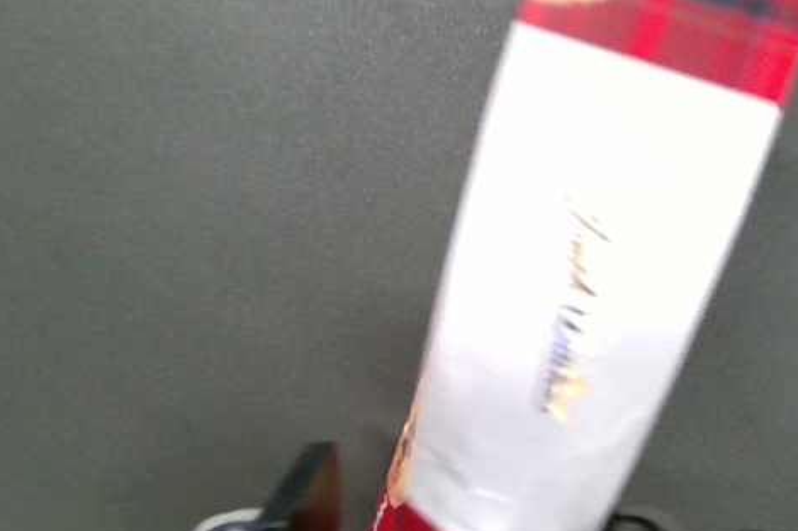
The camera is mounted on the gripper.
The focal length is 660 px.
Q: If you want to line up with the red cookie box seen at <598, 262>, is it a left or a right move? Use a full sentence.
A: Relative to the end effector, the red cookie box seen at <598, 262> falls on the right.
